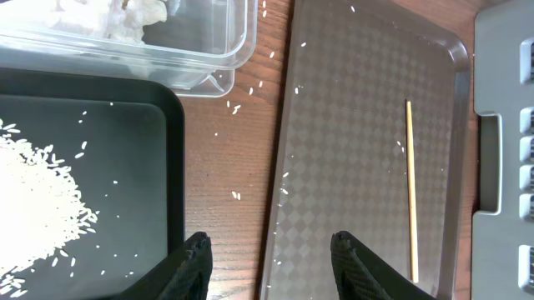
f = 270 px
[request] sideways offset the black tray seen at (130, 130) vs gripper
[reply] Left: 112mm.
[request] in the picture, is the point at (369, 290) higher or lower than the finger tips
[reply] Lower.
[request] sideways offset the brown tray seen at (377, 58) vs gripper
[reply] Right: 135mm.
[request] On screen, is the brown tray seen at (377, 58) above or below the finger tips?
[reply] Above.
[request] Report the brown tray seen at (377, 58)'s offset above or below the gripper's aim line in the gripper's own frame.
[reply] Up: 27mm.
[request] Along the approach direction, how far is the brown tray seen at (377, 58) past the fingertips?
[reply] 279mm.
